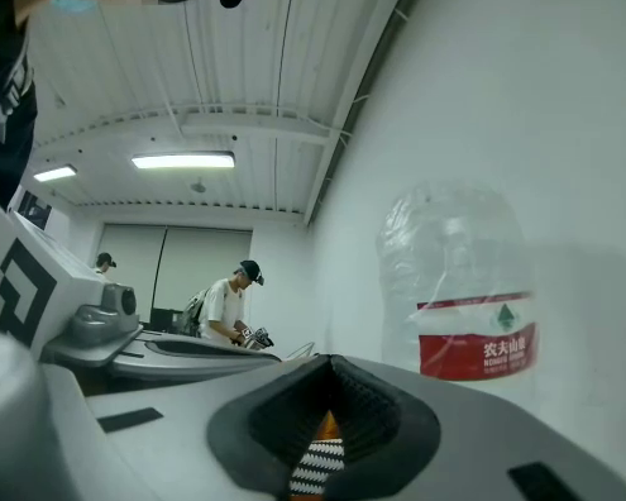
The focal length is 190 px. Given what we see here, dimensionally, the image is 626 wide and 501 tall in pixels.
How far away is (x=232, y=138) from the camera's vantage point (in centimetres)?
192.1

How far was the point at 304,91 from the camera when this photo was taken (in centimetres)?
143.0

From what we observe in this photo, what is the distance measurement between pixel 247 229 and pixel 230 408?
3563mm

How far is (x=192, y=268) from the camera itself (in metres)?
3.112

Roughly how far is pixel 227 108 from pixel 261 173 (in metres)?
1.009

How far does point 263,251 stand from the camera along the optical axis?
10.273ft

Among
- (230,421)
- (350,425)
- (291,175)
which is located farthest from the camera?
(291,175)

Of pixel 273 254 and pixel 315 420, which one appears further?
pixel 273 254

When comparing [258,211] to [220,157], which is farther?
[258,211]

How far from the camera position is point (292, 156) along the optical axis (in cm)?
219.0

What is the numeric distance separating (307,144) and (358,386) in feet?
7.561

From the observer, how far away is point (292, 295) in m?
2.867

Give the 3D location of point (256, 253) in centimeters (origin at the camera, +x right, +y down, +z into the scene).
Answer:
(-93.6, 4.7, 310.8)

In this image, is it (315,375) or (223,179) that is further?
(223,179)

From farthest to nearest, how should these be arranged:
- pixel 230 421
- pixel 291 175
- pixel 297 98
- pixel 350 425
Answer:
pixel 291 175 → pixel 297 98 → pixel 350 425 → pixel 230 421

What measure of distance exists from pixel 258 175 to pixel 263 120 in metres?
0.935

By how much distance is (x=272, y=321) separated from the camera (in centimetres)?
270.1

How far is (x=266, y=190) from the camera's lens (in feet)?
9.442

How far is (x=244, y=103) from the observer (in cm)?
153.5

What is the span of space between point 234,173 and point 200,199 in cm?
103.8

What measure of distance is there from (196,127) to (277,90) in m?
0.844

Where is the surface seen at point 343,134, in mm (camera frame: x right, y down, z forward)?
(271, -1130, 1691)

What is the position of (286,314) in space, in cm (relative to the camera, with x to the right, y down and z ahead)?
(-40.7, 94.7, 275.1)
